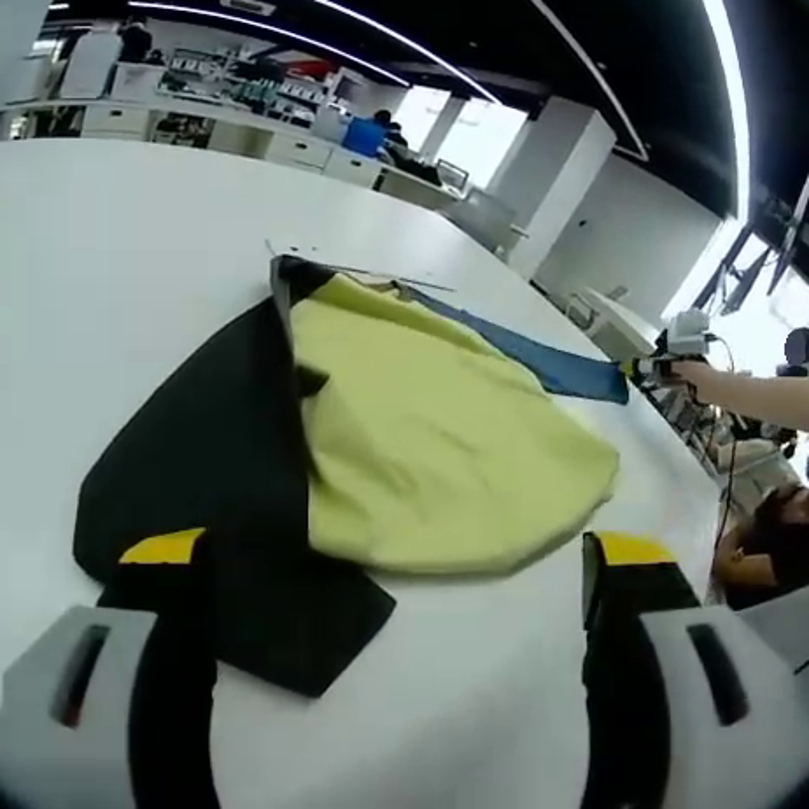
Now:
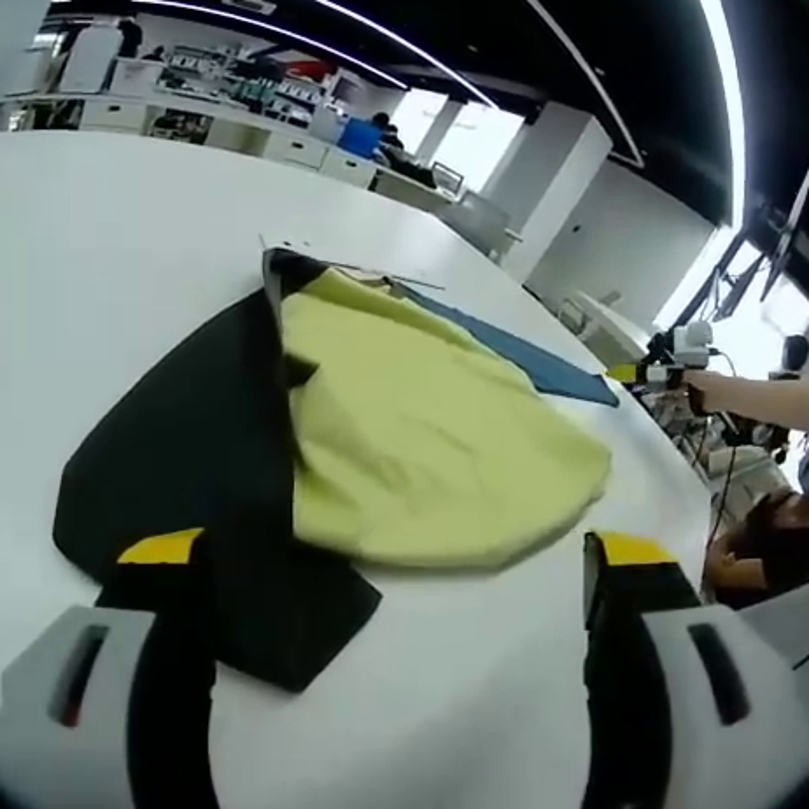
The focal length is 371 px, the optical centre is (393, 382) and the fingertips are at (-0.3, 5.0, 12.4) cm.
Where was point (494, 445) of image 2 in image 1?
[503, 449]
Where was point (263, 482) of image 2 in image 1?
[274, 492]
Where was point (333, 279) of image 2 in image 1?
[341, 284]
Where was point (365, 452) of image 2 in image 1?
[373, 459]
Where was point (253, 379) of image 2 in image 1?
[264, 389]
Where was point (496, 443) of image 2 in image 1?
[504, 447]
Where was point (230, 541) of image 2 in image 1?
[236, 546]
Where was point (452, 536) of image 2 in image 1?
[462, 542]
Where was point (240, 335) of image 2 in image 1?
[250, 344]
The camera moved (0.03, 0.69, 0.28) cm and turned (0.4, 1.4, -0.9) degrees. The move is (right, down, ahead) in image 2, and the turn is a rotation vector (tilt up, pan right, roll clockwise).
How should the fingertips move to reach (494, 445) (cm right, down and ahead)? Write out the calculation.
Match in image 1: (503, 449)
Lens distortion: small
Corrected for the turn = (503, 449) rotated by (-0.4, -1.4, 0.9) degrees = (492, 453)
Shift in y = 453 - 445 = 8 px, too small to triangulate
Depth by eye ≈ 28.9 cm
Right of the camera ≈ 8.2 cm
Down from the camera ≈ 5.1 cm
From the fingertips = (right, down, depth) - fingertips = (8.2, 5.1, 28.9) - (-0.3, 5.0, 12.4) = (8.5, 0.1, 16.5) cm
Between the fingers? no
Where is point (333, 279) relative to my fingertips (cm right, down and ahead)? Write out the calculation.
Match in image 1: (341, 284)
Lens distortion: small
Corrected for the turn = (341, 284) rotated by (-0.4, -1.4, 0.9) degrees = (333, 286)
Shift in y = 286 - 279 = 7 px, too small to triangulate
Depth by eye ≈ 33.9 cm
Right of the camera ≈ -5.7 cm
Down from the camera ≈ -9.8 cm
From the fingertips = (right, down, depth) - fingertips = (-5.7, -9.8, 33.9) - (-0.3, 5.0, 12.4) = (-5.4, -14.8, 21.5) cm
Between the fingers? no
